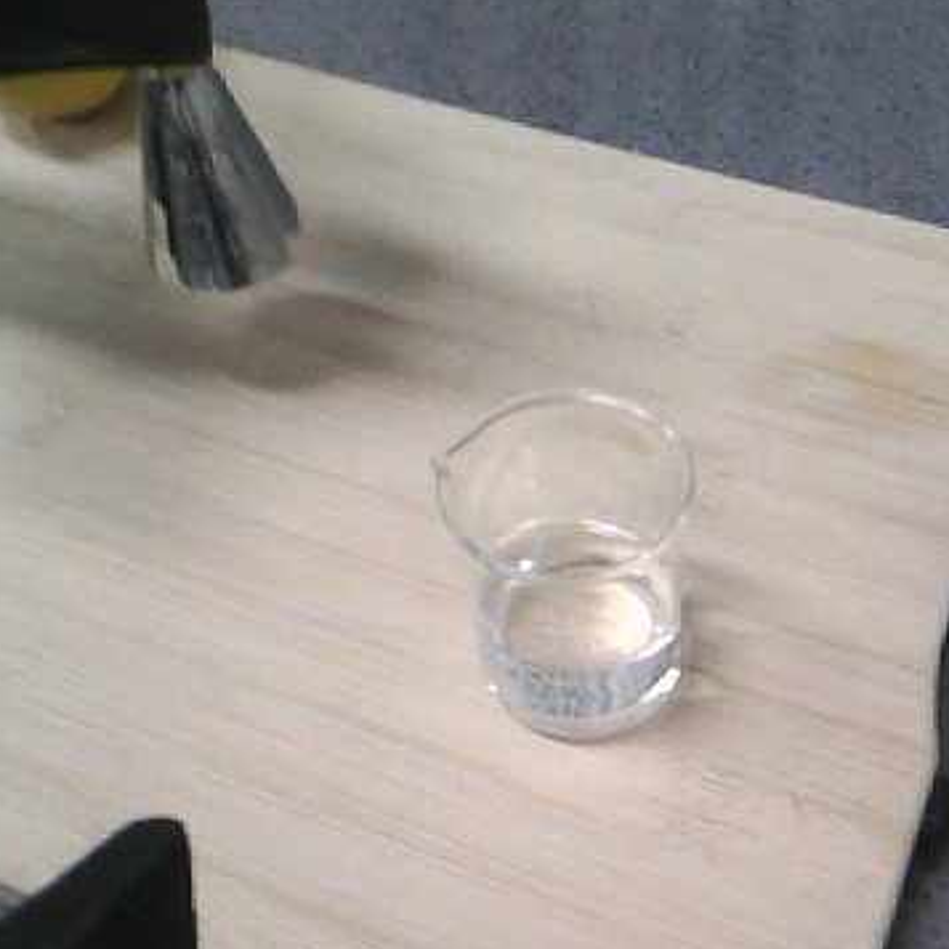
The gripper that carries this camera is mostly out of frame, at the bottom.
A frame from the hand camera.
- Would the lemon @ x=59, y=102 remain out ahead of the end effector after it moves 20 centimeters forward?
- yep
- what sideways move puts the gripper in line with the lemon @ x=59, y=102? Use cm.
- 17.4 centimeters left or so.
